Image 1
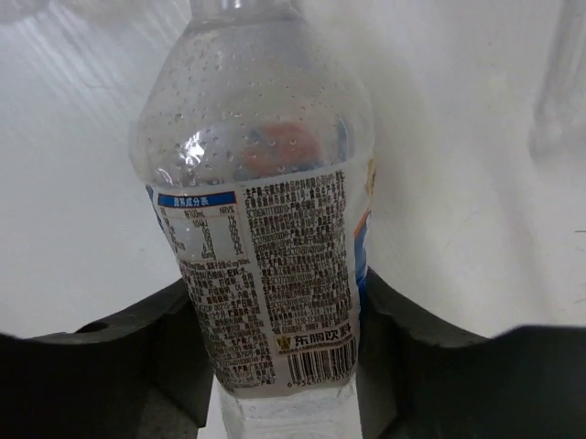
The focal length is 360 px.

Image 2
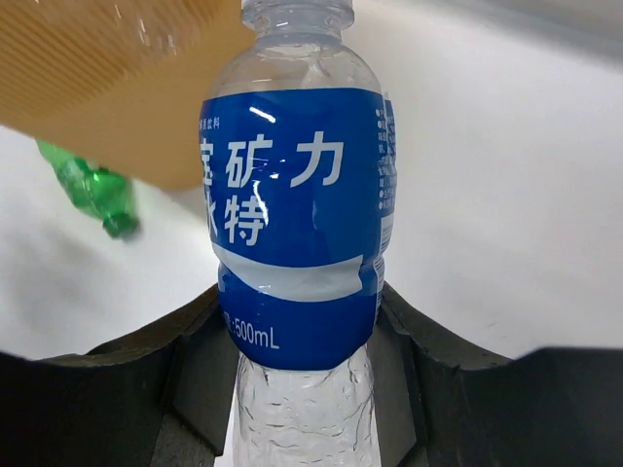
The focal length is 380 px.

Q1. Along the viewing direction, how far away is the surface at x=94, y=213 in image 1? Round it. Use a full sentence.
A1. The estimated depth of the surface at x=94, y=213 in image 1 from the camera is 15 centimetres.

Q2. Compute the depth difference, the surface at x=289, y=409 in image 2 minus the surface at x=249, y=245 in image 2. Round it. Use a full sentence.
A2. Subtracting the depth of the surface at x=249, y=245 in image 2 from that of the surface at x=289, y=409 in image 2 gives 2 centimetres.

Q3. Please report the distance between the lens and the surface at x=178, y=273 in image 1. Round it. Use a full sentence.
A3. The distance from the camera to the surface at x=178, y=273 in image 1 is 17 centimetres.

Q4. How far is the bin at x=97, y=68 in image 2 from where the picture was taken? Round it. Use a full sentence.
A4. Looking through the camera, the bin at x=97, y=68 in image 2 is about 23 centimetres away.

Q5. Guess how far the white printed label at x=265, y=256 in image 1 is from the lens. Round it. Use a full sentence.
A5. The camera is separated from the white printed label at x=265, y=256 in image 1 by 9 centimetres.

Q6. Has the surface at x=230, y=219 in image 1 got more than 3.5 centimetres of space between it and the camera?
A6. yes

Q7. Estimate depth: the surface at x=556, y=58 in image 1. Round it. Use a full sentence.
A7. The surface at x=556, y=58 in image 1 has a depth from the camera of 14 centimetres.

